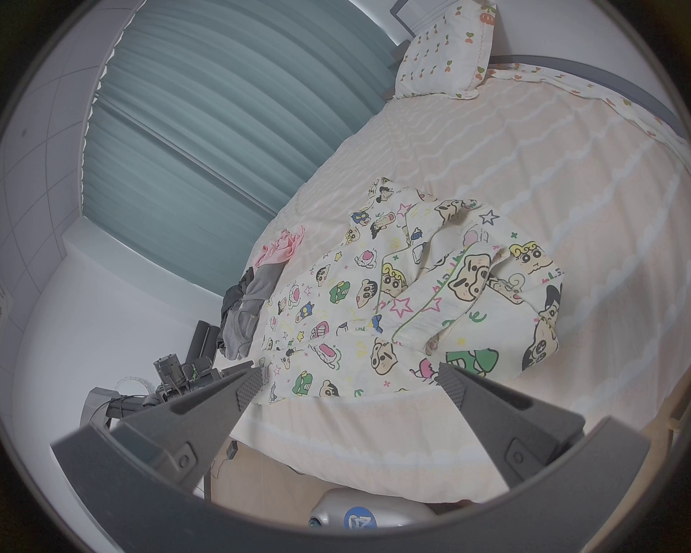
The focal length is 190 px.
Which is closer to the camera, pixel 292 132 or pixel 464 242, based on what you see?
pixel 464 242

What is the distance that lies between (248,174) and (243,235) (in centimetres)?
63.7

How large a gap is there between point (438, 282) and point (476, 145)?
0.290 metres

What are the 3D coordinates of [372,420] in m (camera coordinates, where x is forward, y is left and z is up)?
(0.192, -0.034, -0.176)

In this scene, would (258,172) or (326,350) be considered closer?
(326,350)

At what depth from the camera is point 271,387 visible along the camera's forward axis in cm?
35.5

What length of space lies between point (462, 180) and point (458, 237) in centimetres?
11.8

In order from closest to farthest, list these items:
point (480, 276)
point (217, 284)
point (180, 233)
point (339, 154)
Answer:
point (480, 276)
point (339, 154)
point (180, 233)
point (217, 284)

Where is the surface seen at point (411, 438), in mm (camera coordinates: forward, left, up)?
(151, -70, -170)

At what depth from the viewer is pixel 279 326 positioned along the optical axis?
470 millimetres

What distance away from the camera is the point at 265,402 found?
0.361 m

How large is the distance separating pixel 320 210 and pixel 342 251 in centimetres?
35.2

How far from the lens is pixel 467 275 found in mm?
171

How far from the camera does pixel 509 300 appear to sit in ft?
0.411

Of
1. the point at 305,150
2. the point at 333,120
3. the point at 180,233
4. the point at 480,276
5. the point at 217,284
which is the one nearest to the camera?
the point at 480,276

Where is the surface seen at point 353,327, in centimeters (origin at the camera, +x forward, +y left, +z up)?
(25.8, -1.2, -7.2)

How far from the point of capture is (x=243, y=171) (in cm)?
130.3

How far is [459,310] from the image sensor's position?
16.1 centimetres

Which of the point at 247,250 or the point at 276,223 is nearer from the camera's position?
the point at 276,223

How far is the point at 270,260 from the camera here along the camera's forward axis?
0.643 metres

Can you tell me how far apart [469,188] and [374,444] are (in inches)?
14.78

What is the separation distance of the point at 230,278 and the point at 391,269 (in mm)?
2457

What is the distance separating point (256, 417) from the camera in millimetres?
367
